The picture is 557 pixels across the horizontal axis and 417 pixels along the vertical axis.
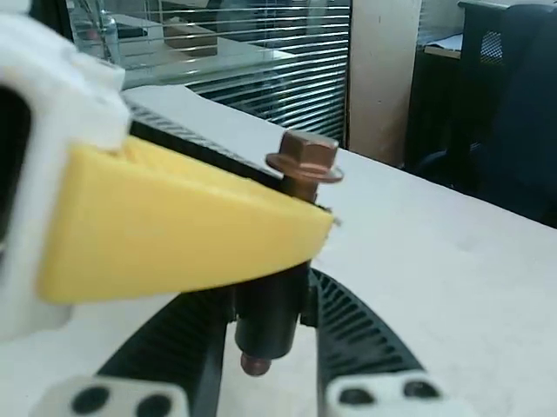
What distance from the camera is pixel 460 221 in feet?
1.33

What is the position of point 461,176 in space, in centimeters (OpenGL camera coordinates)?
(24.7, 4.6, -55.8)

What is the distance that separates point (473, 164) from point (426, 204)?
0.431 feet

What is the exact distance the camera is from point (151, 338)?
0.10 metres

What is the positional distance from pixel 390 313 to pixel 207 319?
0.21m

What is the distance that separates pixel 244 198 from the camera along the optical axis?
0.07m

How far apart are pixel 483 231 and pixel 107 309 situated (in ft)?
1.13

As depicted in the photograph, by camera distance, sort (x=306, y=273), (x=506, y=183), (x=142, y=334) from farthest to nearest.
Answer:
(x=506, y=183)
(x=306, y=273)
(x=142, y=334)

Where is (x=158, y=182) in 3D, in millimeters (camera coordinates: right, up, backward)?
(-20, 4, -61)

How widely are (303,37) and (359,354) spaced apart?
3.552 ft

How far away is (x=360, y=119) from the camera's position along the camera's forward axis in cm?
125.9

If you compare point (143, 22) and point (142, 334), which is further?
point (143, 22)

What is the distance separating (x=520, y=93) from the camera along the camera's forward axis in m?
0.44

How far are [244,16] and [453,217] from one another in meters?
0.74

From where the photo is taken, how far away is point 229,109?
661 mm

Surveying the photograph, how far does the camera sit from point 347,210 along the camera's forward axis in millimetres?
408

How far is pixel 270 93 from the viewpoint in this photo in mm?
1023

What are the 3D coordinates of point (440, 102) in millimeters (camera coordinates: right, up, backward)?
(639, 442, -1643)

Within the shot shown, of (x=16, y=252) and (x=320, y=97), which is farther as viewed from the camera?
(x=320, y=97)

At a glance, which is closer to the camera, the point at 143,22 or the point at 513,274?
the point at 513,274

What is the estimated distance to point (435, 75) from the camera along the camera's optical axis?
1609 millimetres

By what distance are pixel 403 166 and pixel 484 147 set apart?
3.913 feet

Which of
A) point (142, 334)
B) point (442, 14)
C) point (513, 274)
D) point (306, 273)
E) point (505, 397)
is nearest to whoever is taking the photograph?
point (142, 334)
